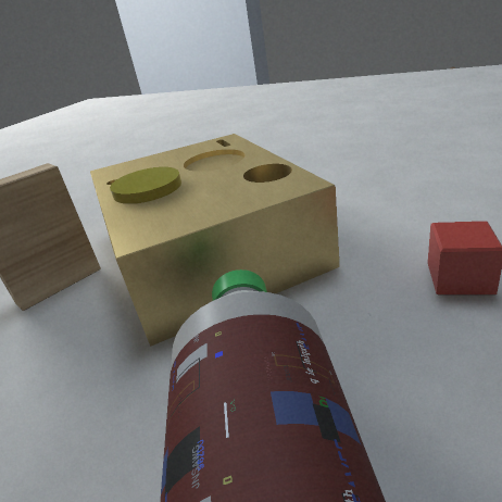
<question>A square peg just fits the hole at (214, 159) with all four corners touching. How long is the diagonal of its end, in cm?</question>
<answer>5</answer>
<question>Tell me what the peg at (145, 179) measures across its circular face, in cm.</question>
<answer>5</answer>
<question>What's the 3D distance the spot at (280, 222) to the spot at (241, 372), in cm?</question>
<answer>13</answer>
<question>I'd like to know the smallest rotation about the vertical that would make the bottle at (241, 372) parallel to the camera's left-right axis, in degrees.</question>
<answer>83</answer>
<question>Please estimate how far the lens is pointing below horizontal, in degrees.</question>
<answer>31</answer>
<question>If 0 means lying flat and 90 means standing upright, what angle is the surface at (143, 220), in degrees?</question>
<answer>0</answer>
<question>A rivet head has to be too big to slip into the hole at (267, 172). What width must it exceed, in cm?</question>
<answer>4</answer>
